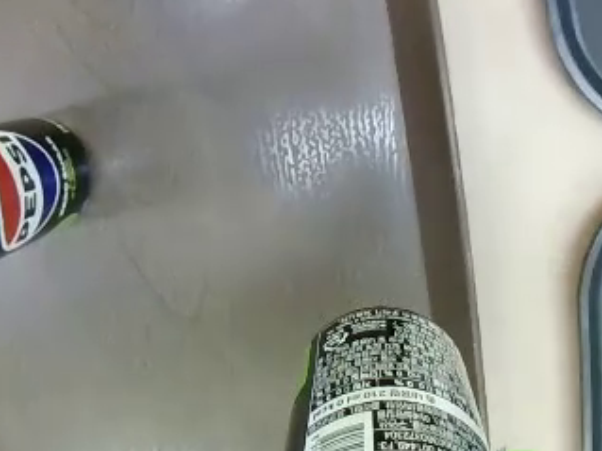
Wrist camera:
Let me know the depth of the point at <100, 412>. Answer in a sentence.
The point at <100, 412> has a depth from the camera of 31 cm.

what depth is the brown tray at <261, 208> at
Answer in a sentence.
The brown tray at <261, 208> sits 30 cm from the camera.

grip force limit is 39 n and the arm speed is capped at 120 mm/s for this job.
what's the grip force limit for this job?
39 n

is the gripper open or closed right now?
can't tell, jaws aren't clearly visible

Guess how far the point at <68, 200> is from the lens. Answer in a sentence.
From where the picture was taken, the point at <68, 200> is about 28 cm away.

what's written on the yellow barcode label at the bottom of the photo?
the barcode label is white, not yellow

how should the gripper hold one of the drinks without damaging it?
grip the sides gently, don't crush it

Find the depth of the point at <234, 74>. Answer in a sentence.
From where the picture was taken, the point at <234, 74> is about 29 cm away.

